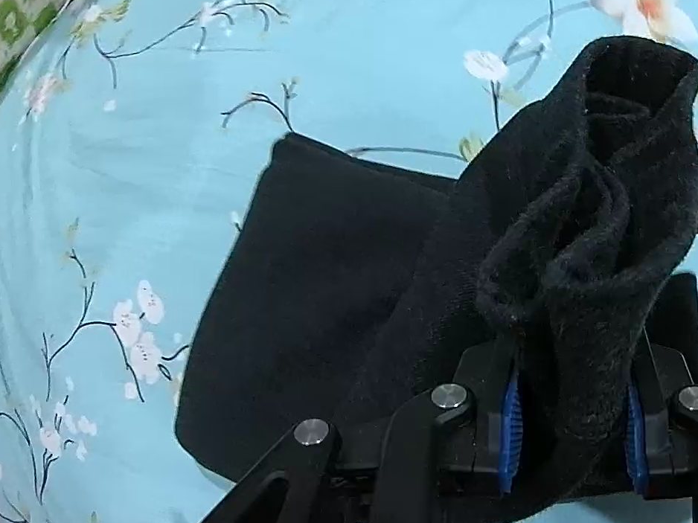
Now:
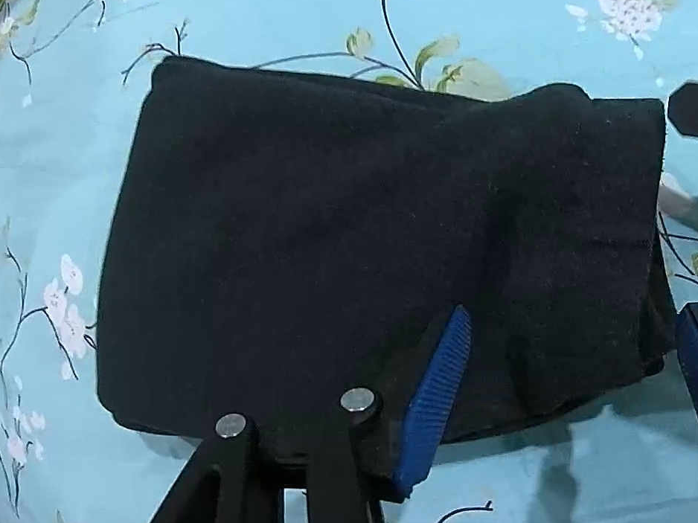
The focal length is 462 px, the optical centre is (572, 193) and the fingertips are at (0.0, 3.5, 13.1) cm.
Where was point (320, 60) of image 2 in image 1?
[433, 159]
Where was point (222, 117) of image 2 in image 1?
[342, 211]
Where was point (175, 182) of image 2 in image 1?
[284, 261]
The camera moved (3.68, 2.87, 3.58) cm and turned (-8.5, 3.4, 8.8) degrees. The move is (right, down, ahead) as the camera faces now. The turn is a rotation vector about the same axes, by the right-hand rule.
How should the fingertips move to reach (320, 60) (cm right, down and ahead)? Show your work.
Match in image 1: (433, 159)
Lens distortion: too large to triangulate
Depth by eye ≈ 22.5 cm
Right of the camera ≈ -14.2 cm
Down from the camera ≈ -7.5 cm
From the fingertips = (right, down, depth) - fingertips = (-14.2, -7.5, 22.5) - (0.0, 3.5, 13.1) = (-14.2, -11.0, 9.4) cm
Would the fingertips close on that exact spot? no
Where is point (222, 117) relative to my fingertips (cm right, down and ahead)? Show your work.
Match in image 1: (342, 211)
Lens distortion: too large to triangulate
Depth by eye ≈ 14.9 cm
Right of the camera ≈ -14.5 cm
Down from the camera ≈ -3.1 cm
From the fingertips = (right, down, depth) - fingertips = (-14.5, -3.1, 14.9) - (0.0, 3.5, 13.1) = (-14.5, -6.6, 1.8) cm
Would the fingertips close on that exact spot? no
